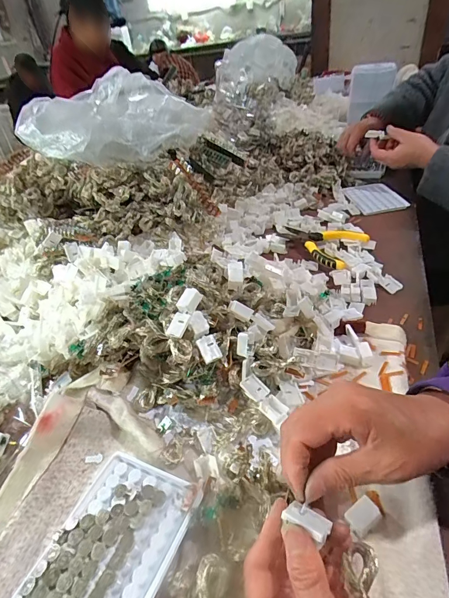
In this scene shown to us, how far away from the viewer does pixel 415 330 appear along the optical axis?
0.460 metres

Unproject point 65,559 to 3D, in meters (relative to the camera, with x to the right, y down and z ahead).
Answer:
(-0.119, 0.196, 0.273)

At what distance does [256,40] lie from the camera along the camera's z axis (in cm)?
179.2

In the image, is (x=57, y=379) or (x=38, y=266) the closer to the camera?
(x=57, y=379)

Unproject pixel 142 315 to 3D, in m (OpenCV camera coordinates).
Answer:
(-0.090, 0.018, 0.400)

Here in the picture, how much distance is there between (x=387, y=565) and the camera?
266 mm

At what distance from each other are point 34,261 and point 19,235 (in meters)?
0.168

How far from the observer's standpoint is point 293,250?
0.649 m

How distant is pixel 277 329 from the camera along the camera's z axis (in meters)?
0.453

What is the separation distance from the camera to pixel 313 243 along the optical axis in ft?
2.013

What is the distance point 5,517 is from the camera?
337mm

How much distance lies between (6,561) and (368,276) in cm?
53.4

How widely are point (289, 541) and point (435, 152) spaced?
762 millimetres

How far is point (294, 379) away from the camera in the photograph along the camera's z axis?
1.287ft

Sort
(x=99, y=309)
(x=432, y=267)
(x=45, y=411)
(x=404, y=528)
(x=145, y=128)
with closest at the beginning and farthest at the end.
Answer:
(x=404, y=528), (x=45, y=411), (x=99, y=309), (x=145, y=128), (x=432, y=267)

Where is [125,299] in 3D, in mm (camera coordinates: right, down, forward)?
(-119, 0, 438)

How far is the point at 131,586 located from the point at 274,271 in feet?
1.295

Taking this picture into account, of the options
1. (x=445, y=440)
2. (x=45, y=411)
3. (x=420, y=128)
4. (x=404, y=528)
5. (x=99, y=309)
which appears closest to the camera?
(x=445, y=440)

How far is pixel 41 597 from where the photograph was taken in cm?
25.6

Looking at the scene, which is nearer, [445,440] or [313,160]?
[445,440]

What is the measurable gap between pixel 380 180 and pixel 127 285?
635 mm

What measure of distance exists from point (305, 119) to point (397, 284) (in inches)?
32.09

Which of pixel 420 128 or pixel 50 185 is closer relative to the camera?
pixel 50 185
